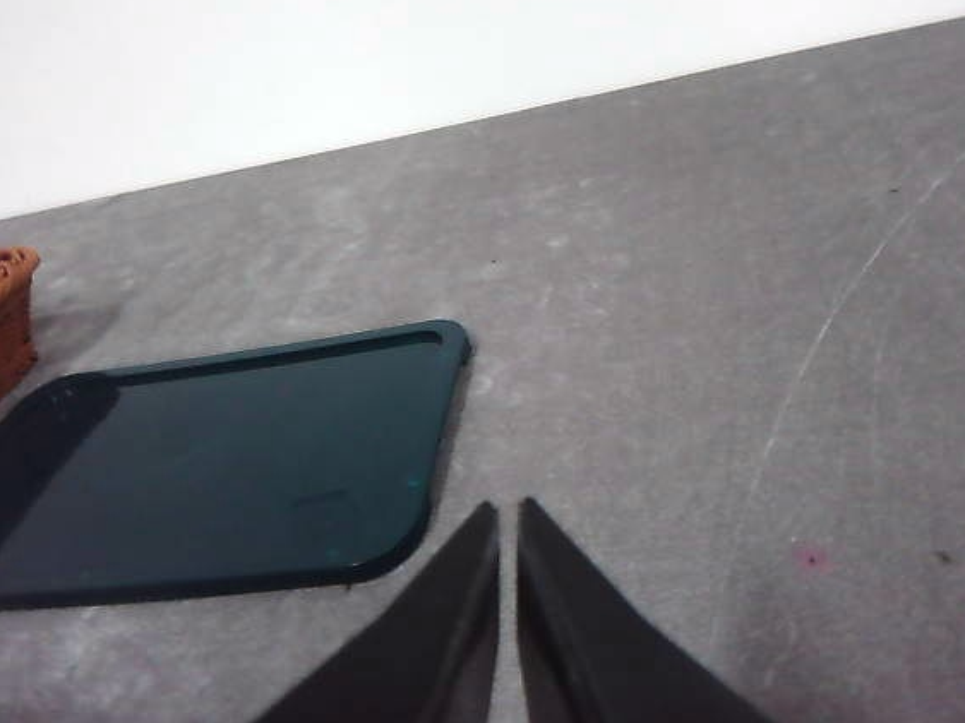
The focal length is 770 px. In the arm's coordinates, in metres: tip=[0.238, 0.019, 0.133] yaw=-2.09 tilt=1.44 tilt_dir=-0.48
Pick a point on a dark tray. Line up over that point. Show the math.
Dark tray: pixel (199, 463)
Where the gripper would land: below the image
Gap right in the image ≈ -0.177 m
Gap up in the image ≈ 0.193 m
Image right, in the arm's axes = (cos(yaw), sin(yaw)) = (cos(-2.09), sin(-2.09)) = (-0.496, -0.868)
Image up, in the arm's axes = (-sin(yaw), cos(yaw)) = (0.868, -0.496)
Move = gap right × image right + gap up × image up = -0.177 × (-0.496, -0.868) + 0.193 × (0.868, -0.496) = (0.255, 0.058) m
New position = tip + move = (0.238, 0.019) + (0.255, 0.058) = (0.493, 0.077) m
Distance to move = √(0.255² + 0.058²) = 0.262 m
Lined up to begin with (within 0.02 m)? 0.262 ≥ 0.02, so no
